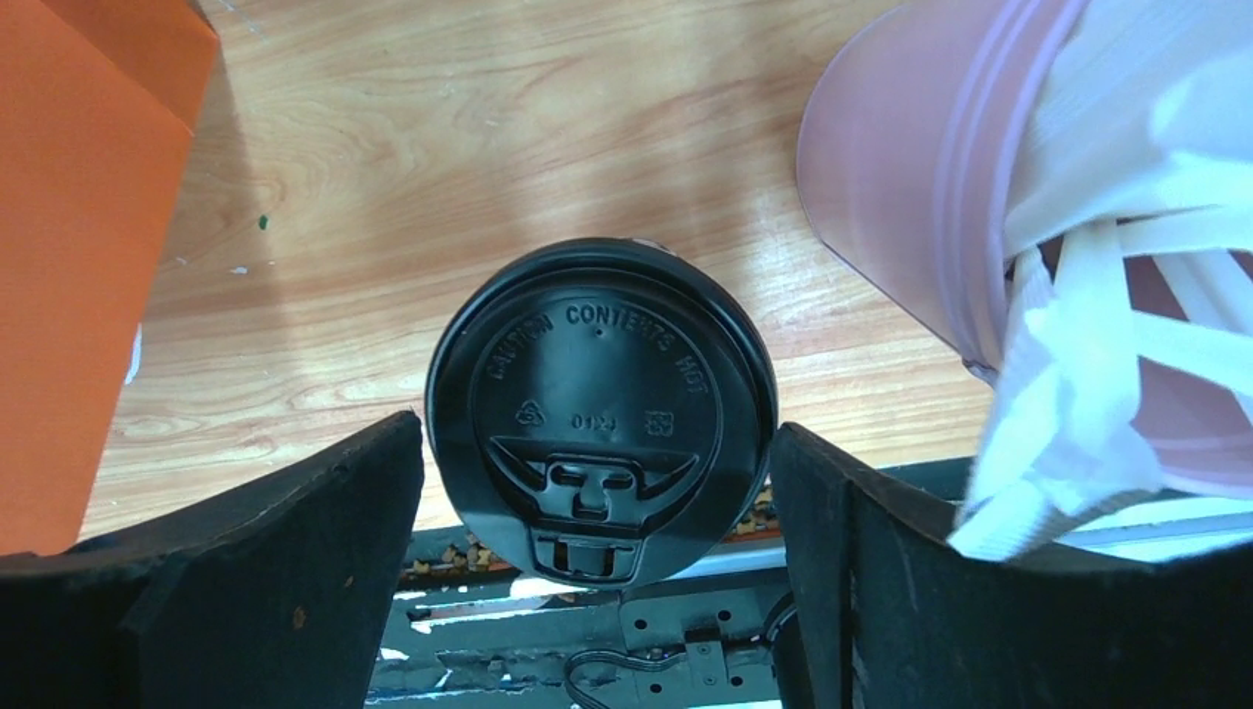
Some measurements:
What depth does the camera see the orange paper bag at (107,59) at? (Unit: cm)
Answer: Somewhere near 18.5 cm.
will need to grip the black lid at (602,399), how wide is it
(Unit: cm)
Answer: My estimate is 8.0 cm.
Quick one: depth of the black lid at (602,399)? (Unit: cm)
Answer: About 14.1 cm from the camera.
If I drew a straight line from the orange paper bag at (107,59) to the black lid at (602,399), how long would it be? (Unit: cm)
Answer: That's roughly 18.2 cm.
